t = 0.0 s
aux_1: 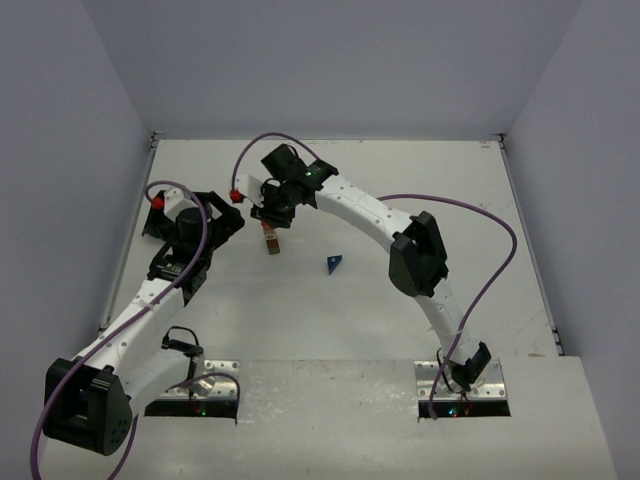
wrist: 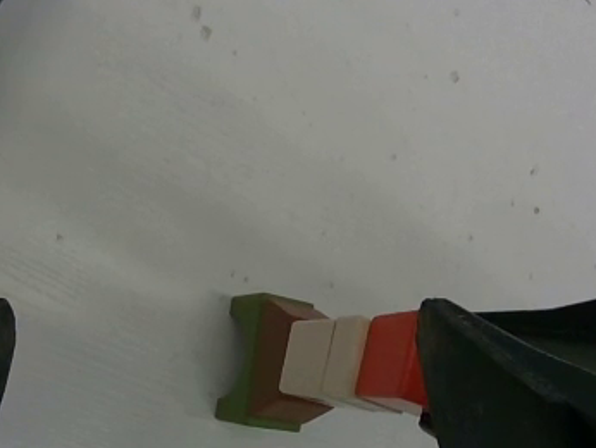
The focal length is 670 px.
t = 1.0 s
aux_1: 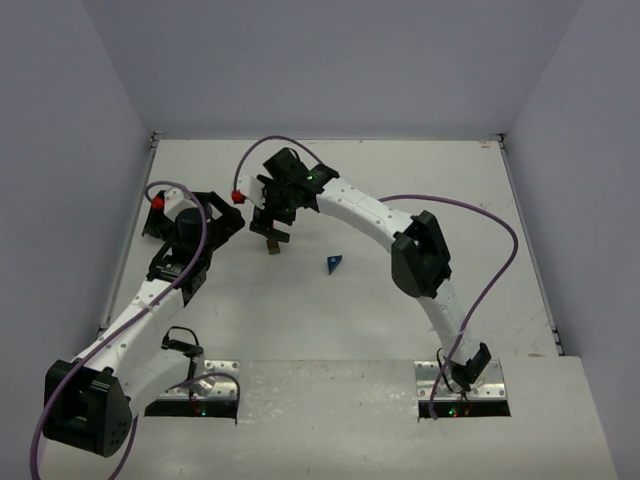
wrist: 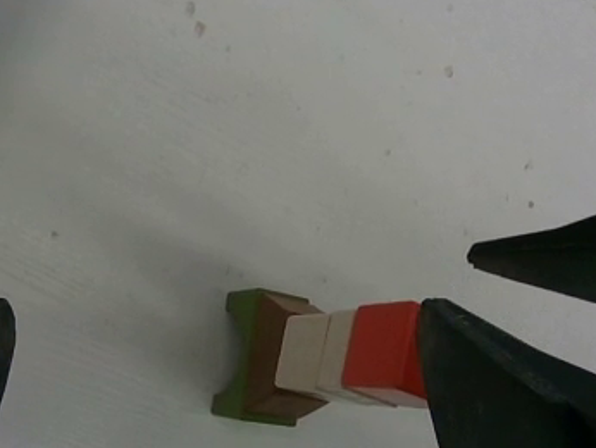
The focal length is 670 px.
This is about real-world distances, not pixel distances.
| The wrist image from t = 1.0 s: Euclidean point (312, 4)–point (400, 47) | 0.067 m |
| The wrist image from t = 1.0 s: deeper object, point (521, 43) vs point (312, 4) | point (521, 43) |
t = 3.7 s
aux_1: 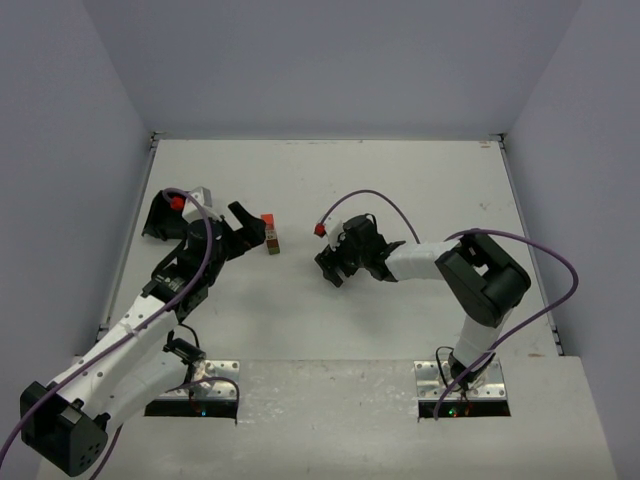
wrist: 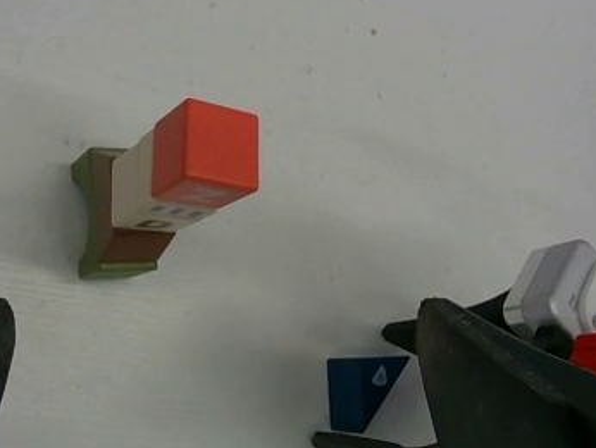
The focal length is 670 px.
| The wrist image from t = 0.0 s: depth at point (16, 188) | 0.278 m |
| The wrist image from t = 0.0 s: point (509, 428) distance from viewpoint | 0.102 m |
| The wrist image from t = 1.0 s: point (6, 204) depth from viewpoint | 0.275 m |
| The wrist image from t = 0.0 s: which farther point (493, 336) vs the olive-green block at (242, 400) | the olive-green block at (242, 400) |
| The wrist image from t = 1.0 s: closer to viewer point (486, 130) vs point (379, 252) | point (379, 252) |
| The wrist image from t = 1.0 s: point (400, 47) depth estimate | 0.425 m |
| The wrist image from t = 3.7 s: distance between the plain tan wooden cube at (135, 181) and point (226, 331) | 0.130 m |
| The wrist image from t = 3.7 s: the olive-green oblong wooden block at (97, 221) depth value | 0.302 m |
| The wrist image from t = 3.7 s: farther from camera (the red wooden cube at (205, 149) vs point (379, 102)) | point (379, 102) |
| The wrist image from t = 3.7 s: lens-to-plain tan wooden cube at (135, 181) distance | 0.263 m |
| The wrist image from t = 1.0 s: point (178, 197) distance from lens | 0.323 m |
